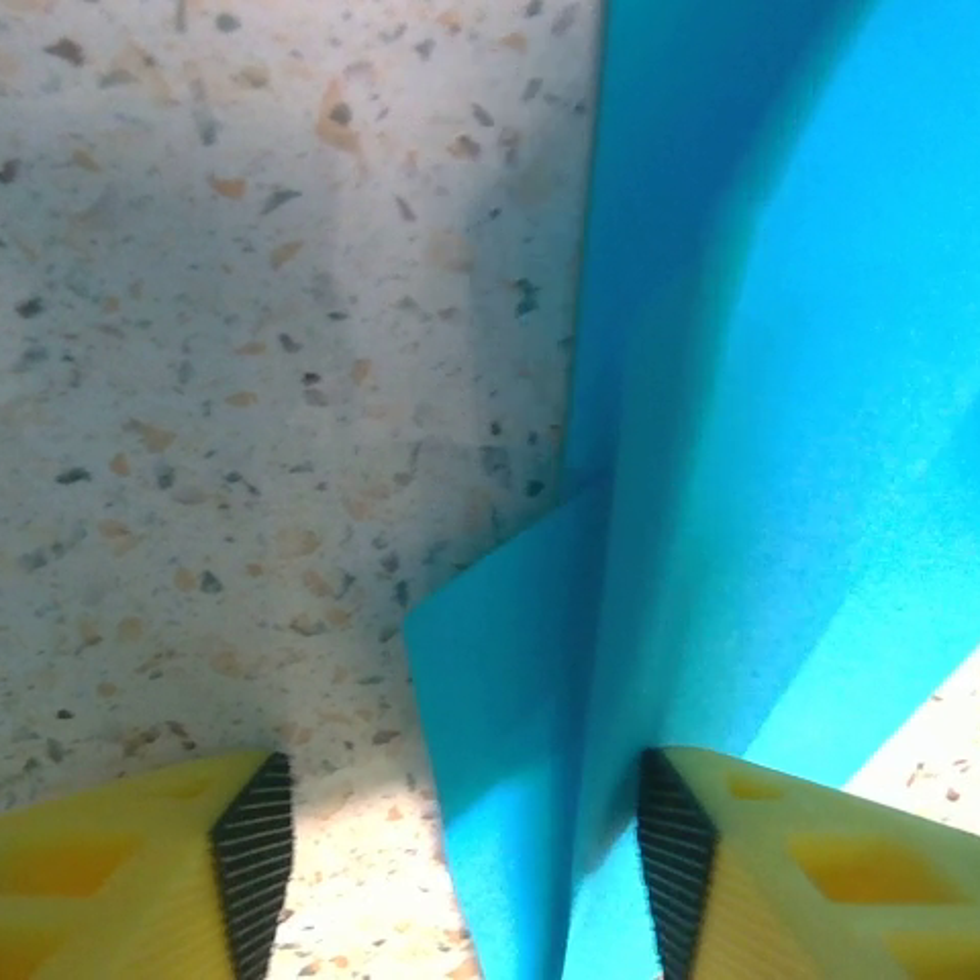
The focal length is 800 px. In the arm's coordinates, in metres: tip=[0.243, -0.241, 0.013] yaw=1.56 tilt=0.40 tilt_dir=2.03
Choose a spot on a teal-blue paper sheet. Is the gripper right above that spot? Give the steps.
Teal-blue paper sheet: at (836, 429)
Where the gripper would land: (450, 758)
Gap right in the picture ≈ 0.051 m
Gap up in the picture ≈ 0.038 m
Picture right, in the arm's axes = (cos(yaw), sin(yaw)) = (cos(1.56), sin(1.56)) = (0.011, 1.000)
Picture up, in the arm's axes = (-sin(yaw), cos(yaw)) = (-1.000, 0.011)
Move = gap right * picture right + gap up * picture up = 0.051 * (0.011, 1.000) + 0.038 * (-1.000, 0.011) = (-0.037, 0.051) m
New position = tip + move = (0.243, -0.241) + (-0.037, 0.051) = (0.206, -0.190) m
Length of the move = sqrt((-0.037)^2 + 0.051^2) = 0.063 m
Lined up (within 0.02 m)? 0.063 >= 0.02, so no
